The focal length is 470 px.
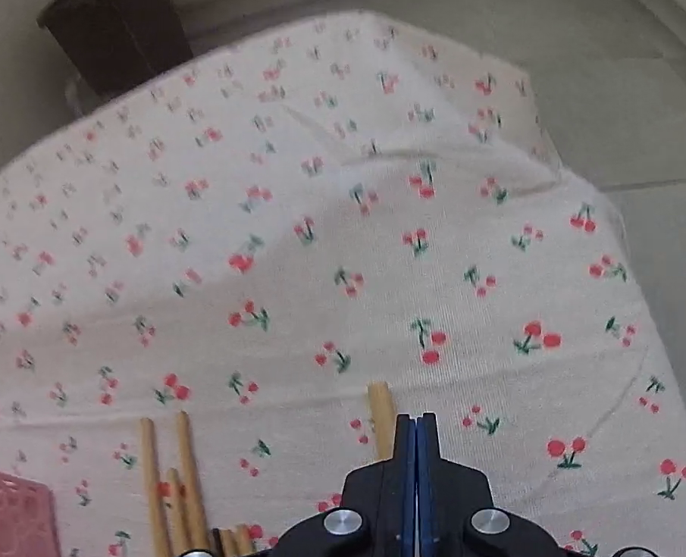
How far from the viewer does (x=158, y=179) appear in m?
0.258

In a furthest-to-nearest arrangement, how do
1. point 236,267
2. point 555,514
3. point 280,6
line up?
point 280,6 → point 236,267 → point 555,514

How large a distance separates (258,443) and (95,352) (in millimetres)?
105

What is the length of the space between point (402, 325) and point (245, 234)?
8.6cm

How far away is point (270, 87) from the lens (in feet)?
0.915

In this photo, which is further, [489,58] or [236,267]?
[489,58]

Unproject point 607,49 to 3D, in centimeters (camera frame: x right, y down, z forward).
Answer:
(43.7, -41.2, 64.6)

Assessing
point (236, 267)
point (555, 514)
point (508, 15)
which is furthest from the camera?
point (508, 15)

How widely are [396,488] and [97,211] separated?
25.4 cm

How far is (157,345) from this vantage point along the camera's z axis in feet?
0.657

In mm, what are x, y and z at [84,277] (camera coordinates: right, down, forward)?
(-145, -3, 233)

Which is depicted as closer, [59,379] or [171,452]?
[171,452]

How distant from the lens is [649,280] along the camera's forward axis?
1.389ft

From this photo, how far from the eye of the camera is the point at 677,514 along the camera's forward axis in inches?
4.52

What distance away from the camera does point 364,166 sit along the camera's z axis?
21.8 centimetres

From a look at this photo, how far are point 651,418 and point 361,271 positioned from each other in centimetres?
12.8

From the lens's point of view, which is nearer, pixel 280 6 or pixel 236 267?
pixel 236 267

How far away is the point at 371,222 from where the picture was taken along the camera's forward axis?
8.00 inches

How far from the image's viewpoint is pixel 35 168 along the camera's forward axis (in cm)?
32.5

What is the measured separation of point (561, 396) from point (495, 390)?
0.024 meters

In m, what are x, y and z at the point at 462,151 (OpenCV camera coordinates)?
(0.055, -0.061, 0.212)

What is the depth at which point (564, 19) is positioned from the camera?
71.6cm

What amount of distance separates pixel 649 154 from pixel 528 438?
1.790 ft
